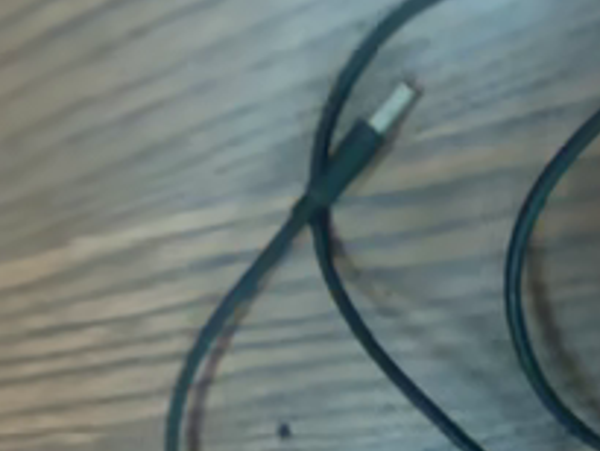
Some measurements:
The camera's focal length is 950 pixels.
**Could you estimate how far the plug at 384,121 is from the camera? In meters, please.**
0.209 m.

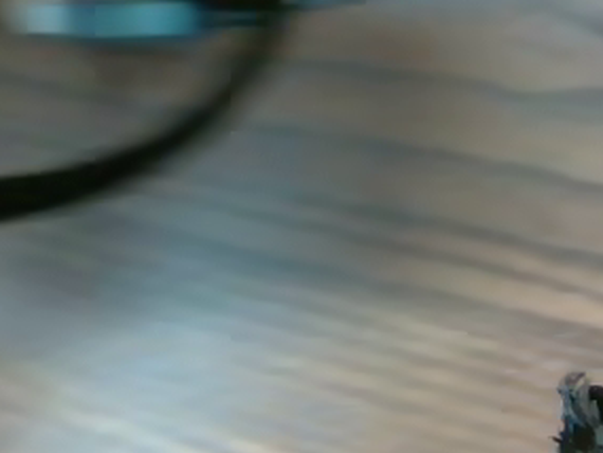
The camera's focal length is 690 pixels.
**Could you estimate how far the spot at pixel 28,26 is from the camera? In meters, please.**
0.116 m.

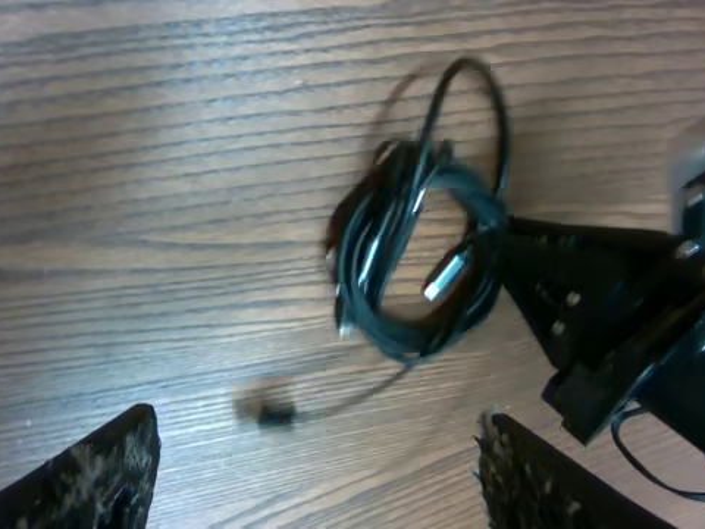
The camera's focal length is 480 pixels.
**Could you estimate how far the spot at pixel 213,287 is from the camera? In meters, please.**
0.225 m.

